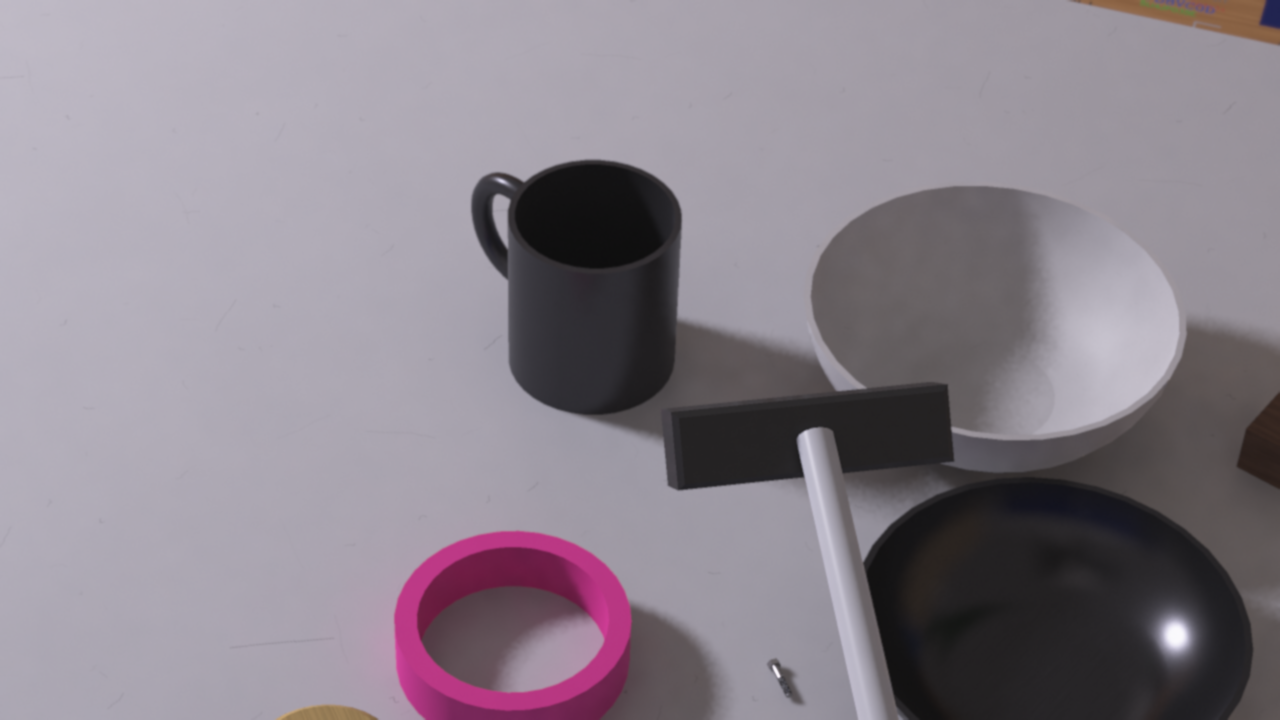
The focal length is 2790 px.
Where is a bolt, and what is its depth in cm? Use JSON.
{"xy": [775, 668], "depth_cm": 111.5}
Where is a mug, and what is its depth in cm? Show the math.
Location: (584, 312)
Endpoints: (569, 162), (604, 414)
Apparent span = √((604 − 569)² + (414 − 162)²) = 254 px
Actual span ≈ 11.1 cm
Distance from the camera = focal length × actual span ÷ apparent span = 2790 × 11.1 ÷ 254 = 121.9 cm
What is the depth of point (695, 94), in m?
1.387
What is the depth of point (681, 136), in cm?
136.3
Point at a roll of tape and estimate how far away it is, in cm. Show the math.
Location: (511, 569)
Endpoints: (394, 625), (630, 625)
Apparent span = 630 − 394 = 236 px
Actual span ≈ 9.3 cm
Distance from the camera = focal length × actual span ÷ apparent span = 2790 × 9.3 ÷ 236 = 109.9 cm
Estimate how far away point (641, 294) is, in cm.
118.0
